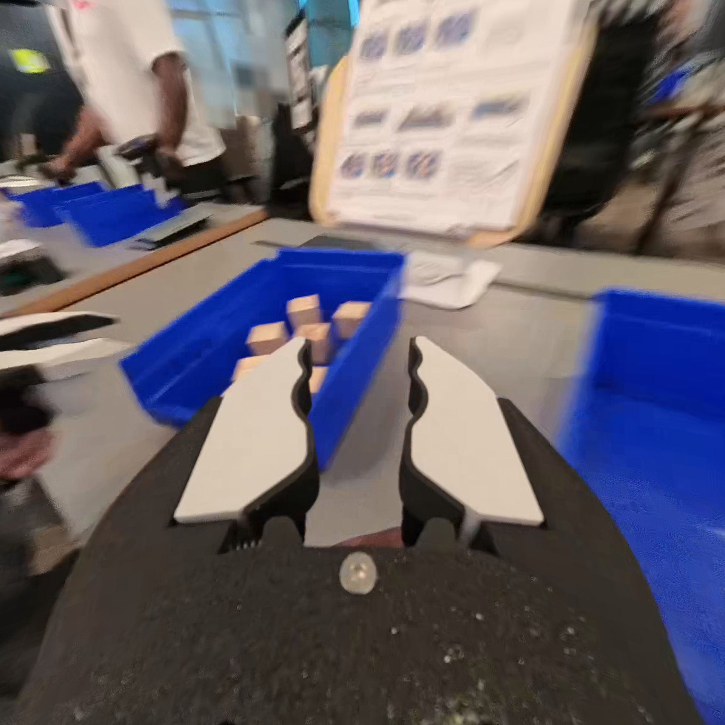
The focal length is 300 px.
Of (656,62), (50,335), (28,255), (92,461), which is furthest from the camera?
(656,62)

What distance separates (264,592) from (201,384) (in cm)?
37.0

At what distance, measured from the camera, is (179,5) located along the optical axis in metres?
3.523

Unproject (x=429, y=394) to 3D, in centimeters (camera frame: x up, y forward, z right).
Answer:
(-1.0, 9.4, 2.1)

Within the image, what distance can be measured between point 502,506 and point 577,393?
0.179 metres

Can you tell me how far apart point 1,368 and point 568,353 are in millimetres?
513

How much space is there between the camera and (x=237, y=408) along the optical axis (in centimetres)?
8.7

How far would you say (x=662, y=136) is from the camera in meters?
2.720

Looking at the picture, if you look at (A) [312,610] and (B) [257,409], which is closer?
(A) [312,610]

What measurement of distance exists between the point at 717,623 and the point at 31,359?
0.465 metres

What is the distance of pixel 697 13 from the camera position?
0.989 metres

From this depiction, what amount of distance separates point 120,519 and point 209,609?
3.0 cm

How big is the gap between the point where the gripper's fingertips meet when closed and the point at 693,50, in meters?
1.751

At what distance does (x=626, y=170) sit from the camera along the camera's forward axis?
1367 mm

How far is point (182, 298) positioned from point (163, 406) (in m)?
0.387

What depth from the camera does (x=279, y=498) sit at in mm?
66

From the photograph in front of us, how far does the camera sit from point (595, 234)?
222.1cm

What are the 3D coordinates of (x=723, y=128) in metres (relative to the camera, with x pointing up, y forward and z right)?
(1.118, 1.454, 1.725)

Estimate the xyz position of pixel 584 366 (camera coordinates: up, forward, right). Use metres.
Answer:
(-0.003, 0.218, 0.160)

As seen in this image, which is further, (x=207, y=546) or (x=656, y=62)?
(x=656, y=62)

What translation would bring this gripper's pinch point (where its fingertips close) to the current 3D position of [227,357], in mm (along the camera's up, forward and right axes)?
(-3, 259, -178)

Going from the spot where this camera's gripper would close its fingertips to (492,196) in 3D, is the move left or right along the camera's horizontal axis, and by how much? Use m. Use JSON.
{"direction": "right", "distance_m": 0.153}

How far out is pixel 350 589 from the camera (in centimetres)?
4.8

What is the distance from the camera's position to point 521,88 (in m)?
0.330

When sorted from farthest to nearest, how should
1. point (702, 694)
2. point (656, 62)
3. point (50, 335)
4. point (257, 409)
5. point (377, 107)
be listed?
point (656, 62), point (377, 107), point (50, 335), point (702, 694), point (257, 409)

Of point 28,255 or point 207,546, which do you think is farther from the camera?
point 28,255

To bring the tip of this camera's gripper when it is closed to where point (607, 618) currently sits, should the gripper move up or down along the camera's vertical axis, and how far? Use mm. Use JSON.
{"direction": "down", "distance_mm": 50}
